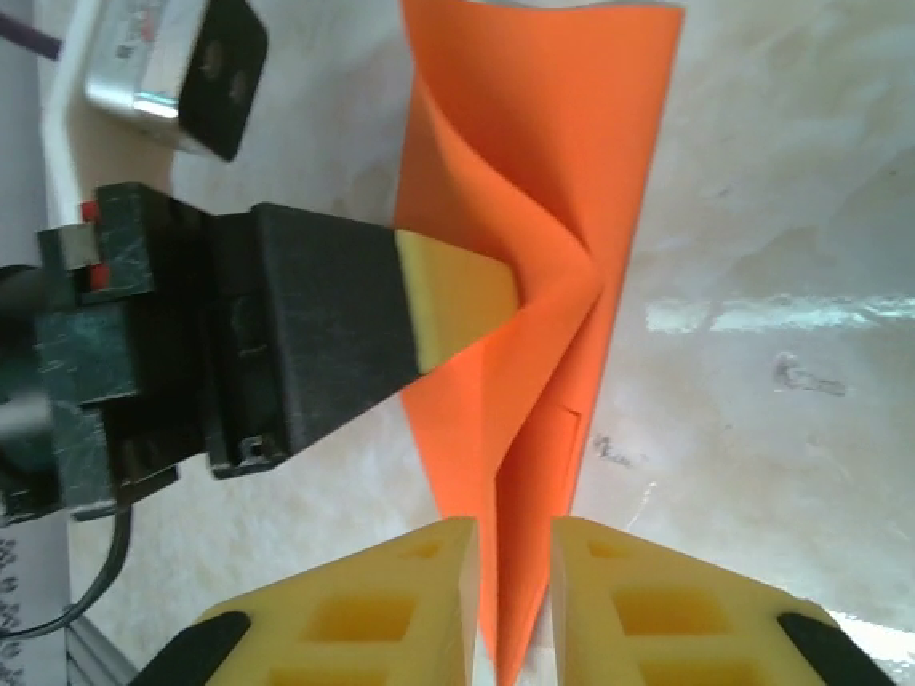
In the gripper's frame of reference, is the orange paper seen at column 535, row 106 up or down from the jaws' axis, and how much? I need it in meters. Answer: 0.047 m up
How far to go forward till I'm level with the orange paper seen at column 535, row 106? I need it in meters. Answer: 0.112 m
